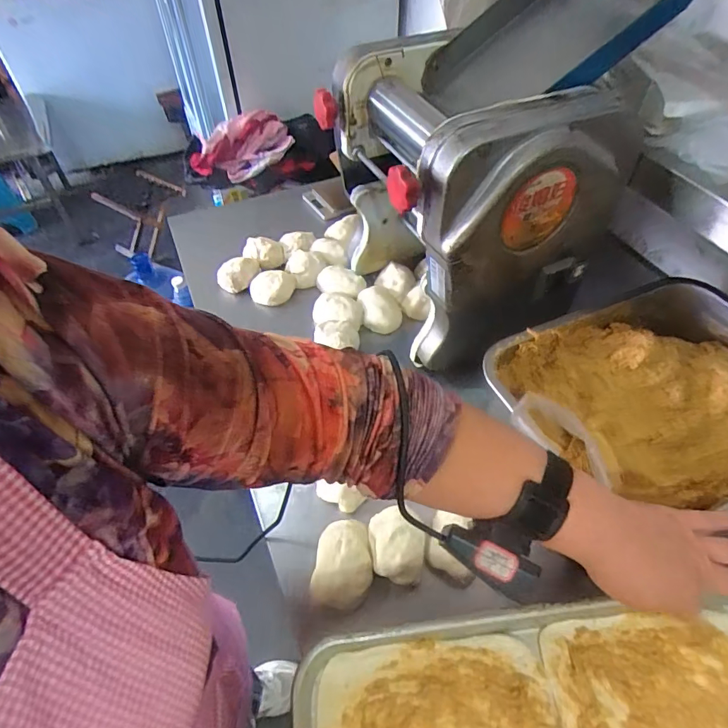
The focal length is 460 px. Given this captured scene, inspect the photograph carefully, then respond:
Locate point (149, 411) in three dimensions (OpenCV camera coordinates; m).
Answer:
(-0.105, 0.023, 0.227)

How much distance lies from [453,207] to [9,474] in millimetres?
412

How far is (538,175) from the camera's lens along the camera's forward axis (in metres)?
0.46

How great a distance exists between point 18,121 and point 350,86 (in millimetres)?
2397

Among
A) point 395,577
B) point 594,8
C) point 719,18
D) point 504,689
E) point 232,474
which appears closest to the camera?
point 232,474

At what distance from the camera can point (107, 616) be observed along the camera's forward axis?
22.3cm

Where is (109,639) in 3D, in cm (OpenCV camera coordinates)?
(-12.3, 13.3, 22.4)

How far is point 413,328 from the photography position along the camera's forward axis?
74.1 centimetres

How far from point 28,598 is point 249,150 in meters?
1.22

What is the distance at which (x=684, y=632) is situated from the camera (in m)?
0.39

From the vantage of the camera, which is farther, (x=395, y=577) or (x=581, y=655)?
(x=395, y=577)

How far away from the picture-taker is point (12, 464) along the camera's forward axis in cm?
18.3

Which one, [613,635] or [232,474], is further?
[613,635]

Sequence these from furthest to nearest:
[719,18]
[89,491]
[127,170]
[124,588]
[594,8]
[127,170]
[719,18]
[594,8]
[124,588]
[89,491]

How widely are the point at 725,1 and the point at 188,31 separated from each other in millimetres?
1652

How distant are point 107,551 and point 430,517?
40.3 centimetres

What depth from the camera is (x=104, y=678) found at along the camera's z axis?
8.73 inches

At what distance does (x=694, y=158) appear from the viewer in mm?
522

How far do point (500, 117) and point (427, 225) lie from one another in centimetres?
11.8

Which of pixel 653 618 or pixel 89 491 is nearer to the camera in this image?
pixel 89 491

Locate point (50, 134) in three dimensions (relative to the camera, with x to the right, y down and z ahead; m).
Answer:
(-1.451, -1.063, 2.143)

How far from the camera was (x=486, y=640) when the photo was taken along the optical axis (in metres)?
0.39

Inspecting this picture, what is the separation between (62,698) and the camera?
20.4 cm
